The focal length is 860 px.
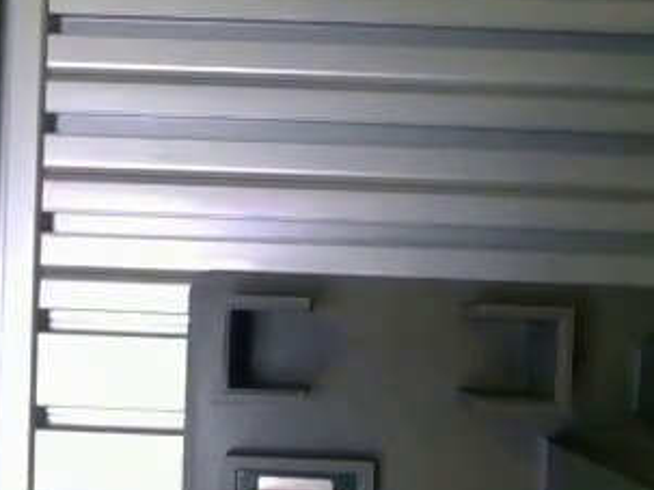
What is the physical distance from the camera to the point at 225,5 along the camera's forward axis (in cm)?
35.2

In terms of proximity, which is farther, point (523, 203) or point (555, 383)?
point (523, 203)

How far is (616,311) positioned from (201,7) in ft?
0.672

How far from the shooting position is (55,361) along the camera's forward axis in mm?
338

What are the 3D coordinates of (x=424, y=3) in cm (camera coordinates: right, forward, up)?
(3.8, 35.5, 9.5)

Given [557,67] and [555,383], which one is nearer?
[555,383]

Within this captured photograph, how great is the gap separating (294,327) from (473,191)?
0.090 meters

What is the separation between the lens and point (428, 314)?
13.36 inches

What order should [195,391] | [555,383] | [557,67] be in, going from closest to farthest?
[555,383] → [195,391] → [557,67]

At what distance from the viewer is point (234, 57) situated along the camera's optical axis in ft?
1.149

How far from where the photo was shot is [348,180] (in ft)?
1.143

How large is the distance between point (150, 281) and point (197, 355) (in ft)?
0.118

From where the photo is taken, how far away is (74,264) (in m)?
0.341

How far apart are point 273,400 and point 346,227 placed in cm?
7.5

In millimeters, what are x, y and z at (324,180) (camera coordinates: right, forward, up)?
(-1, 348, 25)

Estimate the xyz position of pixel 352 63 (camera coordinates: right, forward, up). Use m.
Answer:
(0.010, 0.352, 0.071)

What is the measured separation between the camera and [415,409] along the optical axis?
1.100 feet

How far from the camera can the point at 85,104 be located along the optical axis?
347mm

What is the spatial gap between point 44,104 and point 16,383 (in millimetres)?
114

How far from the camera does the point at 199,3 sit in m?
0.352

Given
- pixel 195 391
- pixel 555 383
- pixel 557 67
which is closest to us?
pixel 555 383

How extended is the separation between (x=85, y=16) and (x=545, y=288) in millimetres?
214

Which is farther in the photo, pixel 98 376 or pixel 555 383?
pixel 98 376
